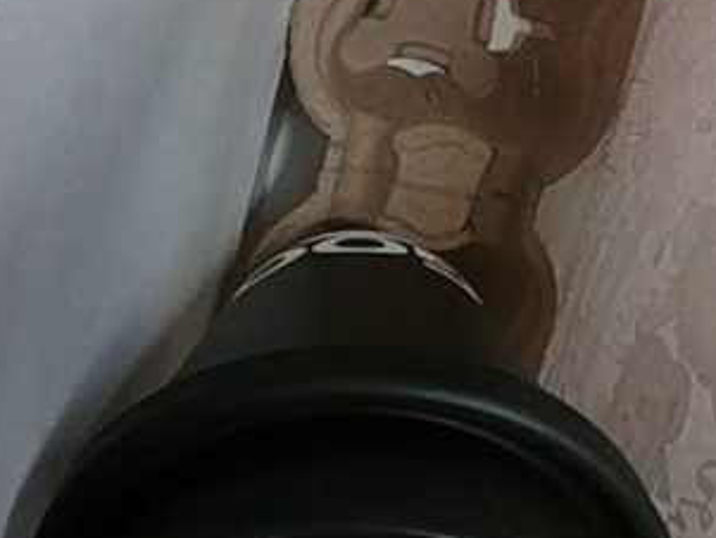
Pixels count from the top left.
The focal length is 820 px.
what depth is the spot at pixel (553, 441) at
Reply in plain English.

The distance between the lens and the spot at pixel (553, 441) is 8.8 centimetres.

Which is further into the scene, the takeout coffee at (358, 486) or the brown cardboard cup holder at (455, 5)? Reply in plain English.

Comparing how far the takeout coffee at (358, 486) and the brown cardboard cup holder at (455, 5) are from the camera, the farther is the brown cardboard cup holder.

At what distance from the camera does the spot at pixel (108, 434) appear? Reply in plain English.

The spot at pixel (108, 434) is at a depth of 8.9 centimetres.

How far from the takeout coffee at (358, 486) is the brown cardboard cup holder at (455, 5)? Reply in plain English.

Between the brown cardboard cup holder at (455, 5) and the takeout coffee at (358, 486), the distance is 22.6 centimetres.

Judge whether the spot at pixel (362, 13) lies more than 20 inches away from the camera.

no

